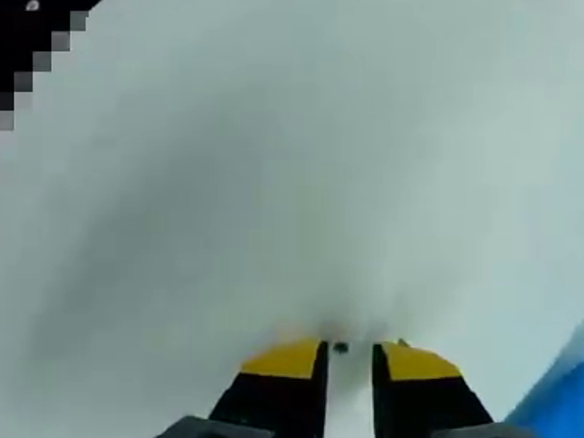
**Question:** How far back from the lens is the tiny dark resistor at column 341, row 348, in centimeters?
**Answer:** 12.5 cm.

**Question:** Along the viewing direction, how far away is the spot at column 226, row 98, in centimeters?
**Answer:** 13.5 cm.

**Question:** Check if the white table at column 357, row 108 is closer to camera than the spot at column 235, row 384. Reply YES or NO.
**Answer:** NO.

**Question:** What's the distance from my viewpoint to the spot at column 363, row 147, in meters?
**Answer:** 0.130 m.

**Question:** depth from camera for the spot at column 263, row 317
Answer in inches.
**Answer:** 5.0 in.

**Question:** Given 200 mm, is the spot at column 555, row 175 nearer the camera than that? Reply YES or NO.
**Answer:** YES.

